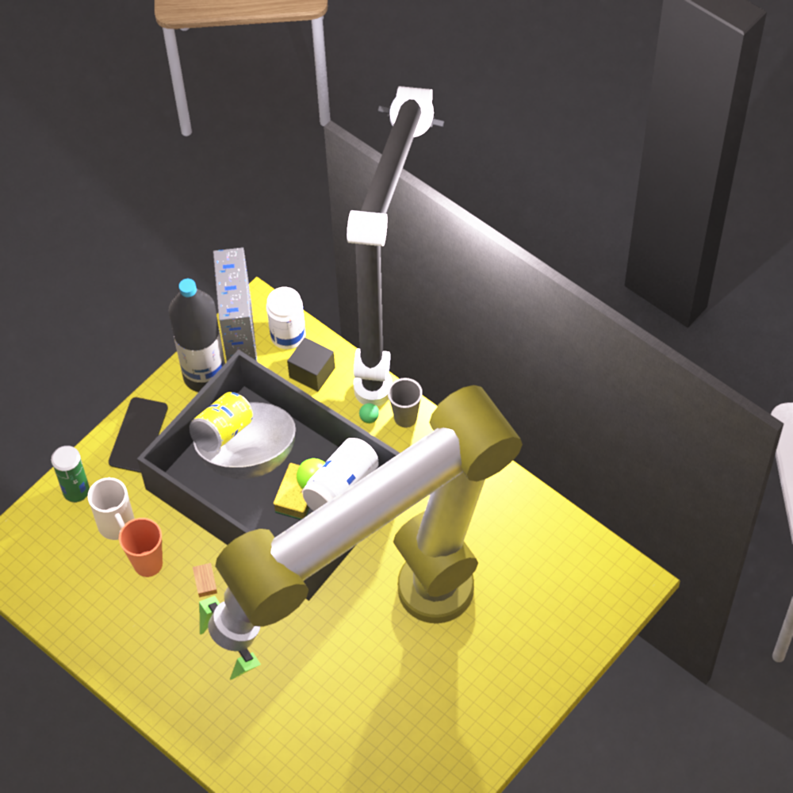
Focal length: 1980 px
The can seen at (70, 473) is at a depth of 12.1 feet.
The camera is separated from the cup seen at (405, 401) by 12.7 feet.
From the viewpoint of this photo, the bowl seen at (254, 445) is 12.5 feet away.
